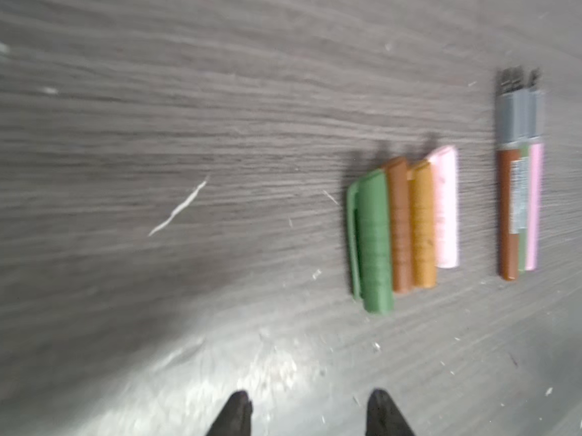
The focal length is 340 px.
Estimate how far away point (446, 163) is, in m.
0.168
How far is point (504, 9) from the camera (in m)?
0.202
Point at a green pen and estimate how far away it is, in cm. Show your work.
Position in the image: (366, 202)
Opposite edges: (365, 174), (372, 312)
Size in pixels = sqrt((372 - 365)^2 + (312 - 174)^2) = 138 px
True size: about 5.7 cm
Depth = focal length * true size / size in pixels = 340 * 5.7 / 138 = 14.0 cm
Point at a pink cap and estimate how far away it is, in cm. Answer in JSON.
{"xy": [443, 158], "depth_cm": 16.7}
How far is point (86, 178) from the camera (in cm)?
9.6
